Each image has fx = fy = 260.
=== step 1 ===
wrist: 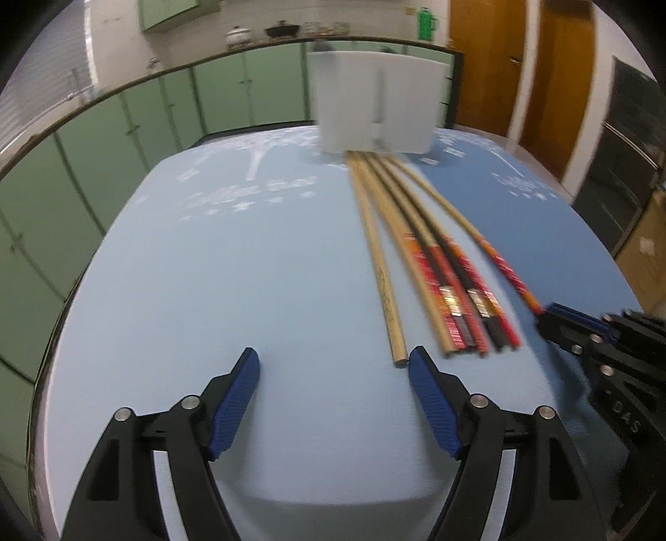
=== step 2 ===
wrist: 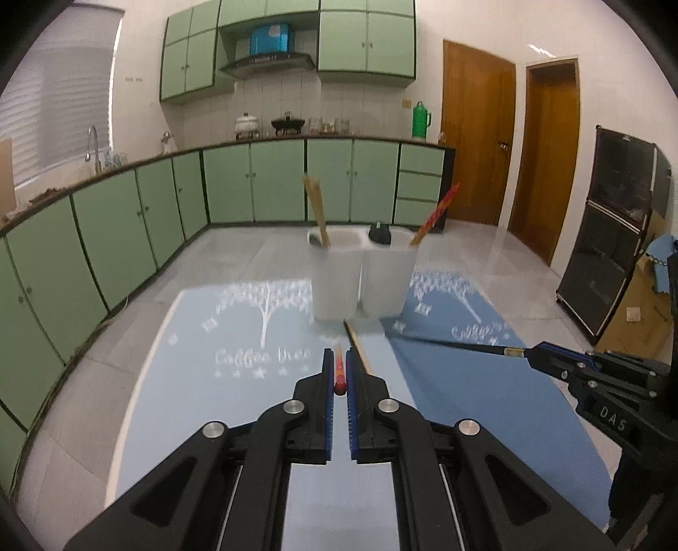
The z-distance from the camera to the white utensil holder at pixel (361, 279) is 36 centimeters.
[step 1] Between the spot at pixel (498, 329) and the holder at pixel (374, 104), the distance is 24 centimeters.
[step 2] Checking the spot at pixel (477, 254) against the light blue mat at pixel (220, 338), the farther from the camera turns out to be the spot at pixel (477, 254).
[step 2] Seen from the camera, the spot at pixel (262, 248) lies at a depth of 178 centimeters.
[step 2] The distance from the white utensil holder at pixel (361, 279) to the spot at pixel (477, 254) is 184 centimeters.
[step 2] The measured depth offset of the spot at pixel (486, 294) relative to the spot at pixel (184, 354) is 106 centimeters.
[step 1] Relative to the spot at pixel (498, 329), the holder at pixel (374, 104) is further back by 10 centimeters.
